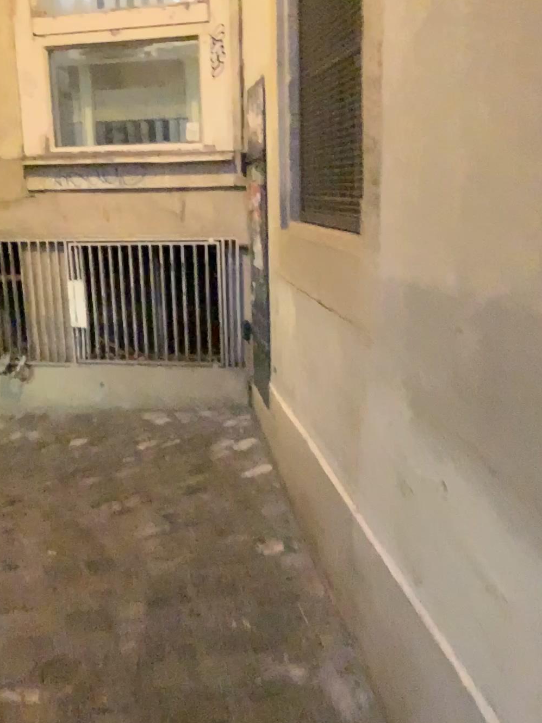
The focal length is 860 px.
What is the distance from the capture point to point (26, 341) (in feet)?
14.4

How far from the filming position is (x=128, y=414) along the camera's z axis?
408cm

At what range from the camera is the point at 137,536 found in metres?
2.75

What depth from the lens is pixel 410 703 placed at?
63.9 inches

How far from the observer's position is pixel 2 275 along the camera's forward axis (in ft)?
14.2

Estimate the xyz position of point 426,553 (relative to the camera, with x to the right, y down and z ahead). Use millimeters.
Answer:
(274, 338, 1517)

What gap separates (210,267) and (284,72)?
1397 millimetres

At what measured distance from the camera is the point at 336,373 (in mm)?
2155

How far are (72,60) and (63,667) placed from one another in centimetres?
319

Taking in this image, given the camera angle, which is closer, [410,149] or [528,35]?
[528,35]

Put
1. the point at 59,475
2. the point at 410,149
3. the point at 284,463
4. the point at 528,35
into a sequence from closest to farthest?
the point at 528,35 < the point at 410,149 < the point at 284,463 < the point at 59,475

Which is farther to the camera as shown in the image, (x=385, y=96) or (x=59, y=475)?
(x=59, y=475)

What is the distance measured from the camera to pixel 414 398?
5.10 ft

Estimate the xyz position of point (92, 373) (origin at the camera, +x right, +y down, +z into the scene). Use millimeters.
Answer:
(-903, 62, 4340)

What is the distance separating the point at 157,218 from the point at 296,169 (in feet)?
4.75

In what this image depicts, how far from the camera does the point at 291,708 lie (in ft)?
6.10

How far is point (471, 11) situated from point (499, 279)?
368mm

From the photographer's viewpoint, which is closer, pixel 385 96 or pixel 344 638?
pixel 385 96

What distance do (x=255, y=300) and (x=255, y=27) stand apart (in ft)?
3.41

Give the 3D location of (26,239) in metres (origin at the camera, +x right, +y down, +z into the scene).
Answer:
(-1.20, -0.60, 4.24)

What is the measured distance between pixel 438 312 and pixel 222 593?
126 centimetres

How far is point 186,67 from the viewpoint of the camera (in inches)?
161

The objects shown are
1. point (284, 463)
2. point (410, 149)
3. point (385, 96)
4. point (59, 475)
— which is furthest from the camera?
point (59, 475)
